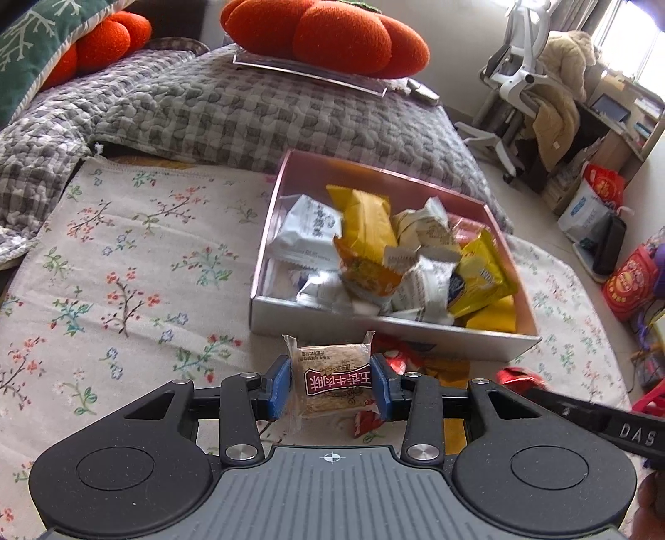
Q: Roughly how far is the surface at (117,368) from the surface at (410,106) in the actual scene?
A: 0.560 m.
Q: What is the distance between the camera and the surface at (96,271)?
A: 0.203 m.
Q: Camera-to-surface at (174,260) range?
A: 0.235 m.
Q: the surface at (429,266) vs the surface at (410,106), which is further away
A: The surface at (410,106).
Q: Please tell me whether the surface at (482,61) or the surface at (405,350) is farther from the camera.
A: The surface at (482,61).
